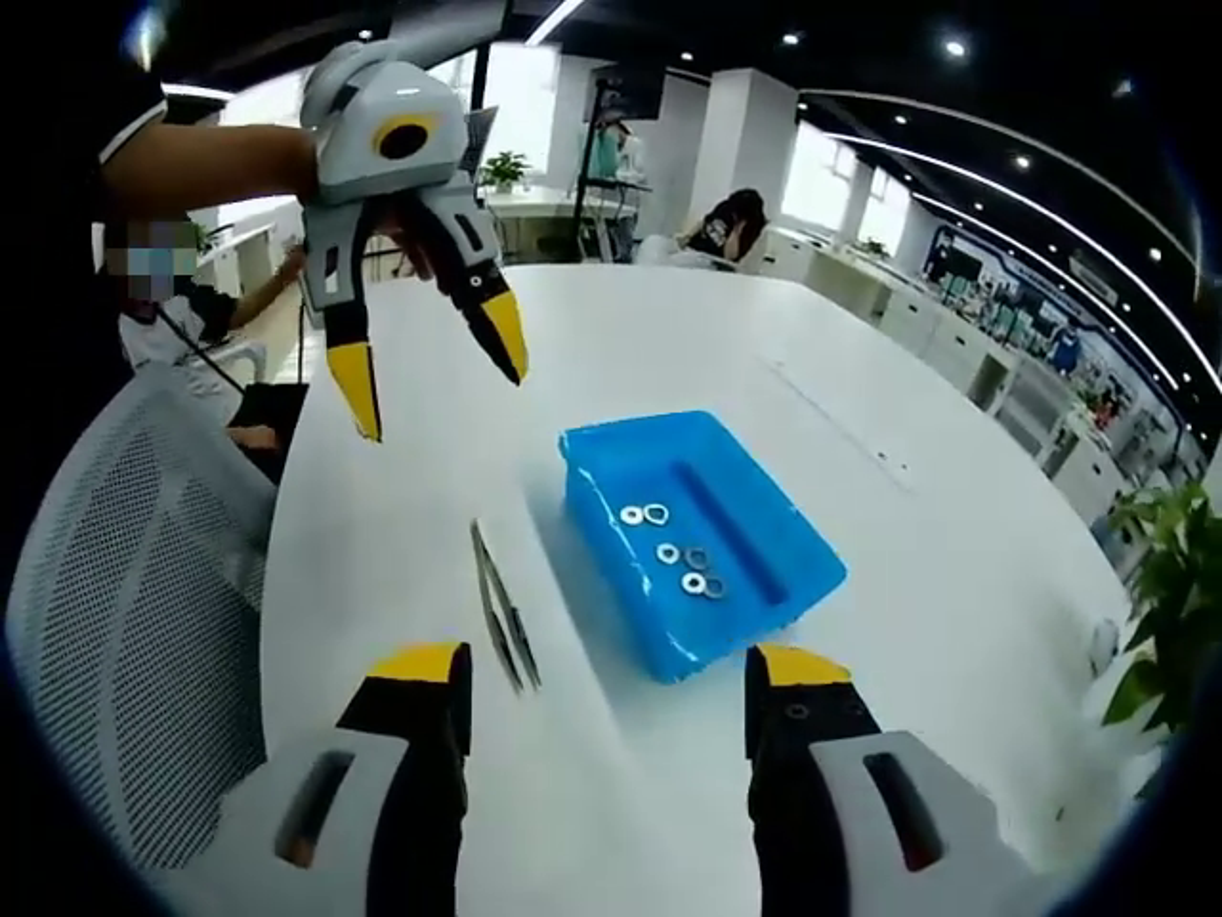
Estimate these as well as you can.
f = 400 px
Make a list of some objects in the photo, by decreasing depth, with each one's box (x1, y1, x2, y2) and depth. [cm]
1. green potted plant: [481, 151, 529, 193]; 232.5 cm
2. blue plastic tray: [559, 411, 846, 682]; 25.1 cm
3. metal tweezers: [470, 520, 540, 692]; 23.6 cm

